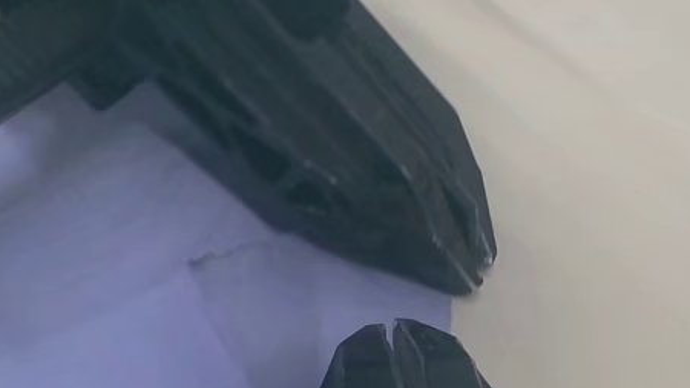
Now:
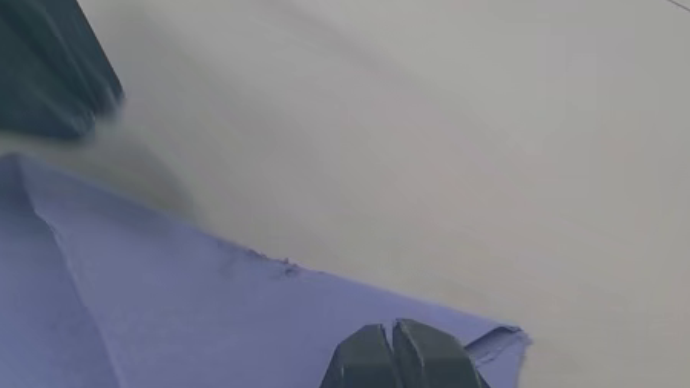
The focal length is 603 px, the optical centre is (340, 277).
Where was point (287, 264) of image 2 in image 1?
moved
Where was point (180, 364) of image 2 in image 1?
[178, 197]
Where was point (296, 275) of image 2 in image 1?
moved
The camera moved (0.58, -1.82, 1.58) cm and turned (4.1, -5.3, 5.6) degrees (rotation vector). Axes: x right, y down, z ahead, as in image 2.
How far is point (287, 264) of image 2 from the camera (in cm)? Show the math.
Match in image 1: it moved, so can't triangulate
Estimated depth: about 11.4 cm
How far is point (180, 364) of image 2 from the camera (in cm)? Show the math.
Match in image 1: (178, 197)
Lens distortion: small
With the camera's turn undone = (178, 197) rotated by (-4.1, 5.3, -5.6) degrees = (233, 255)
Parallax in y = 255 - 364 = -109 px
Pixels from centre = 255 - 277 = -22 px
Depth = (focal length * move down - pixels from centre * move ahead) / parallax = (603 * (-1.82) - (-22) * 1.58) / (-109) = (-1097.46 - (-34.76)) / (-109) = -1062.7 / (-109) = 9.7 cm
